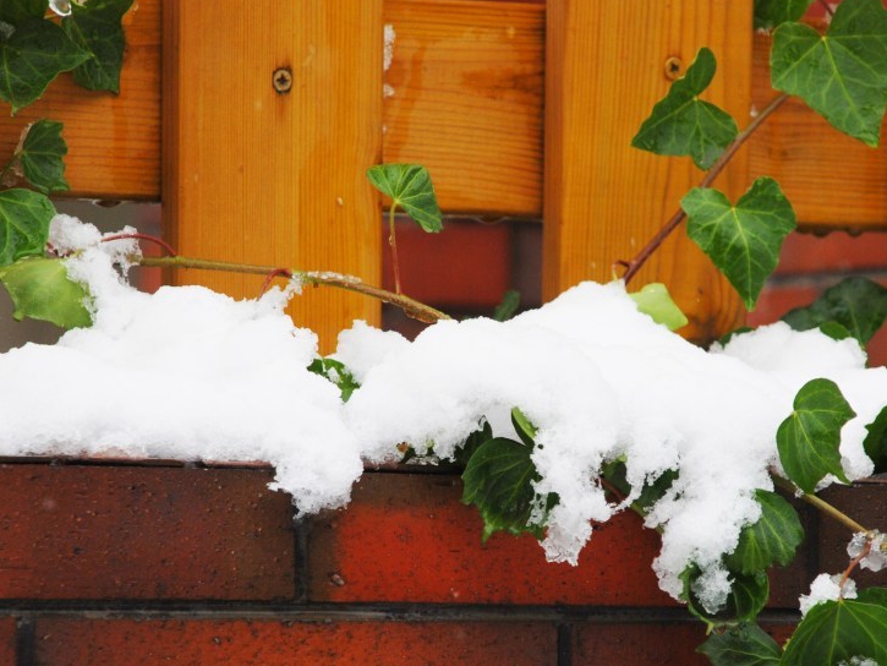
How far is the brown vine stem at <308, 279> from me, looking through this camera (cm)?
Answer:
79.0
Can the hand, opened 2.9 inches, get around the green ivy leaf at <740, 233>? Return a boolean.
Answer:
true
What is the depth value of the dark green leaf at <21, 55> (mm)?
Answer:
780
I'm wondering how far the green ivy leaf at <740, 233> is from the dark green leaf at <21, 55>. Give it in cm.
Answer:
33.9
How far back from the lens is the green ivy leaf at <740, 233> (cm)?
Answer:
79.1
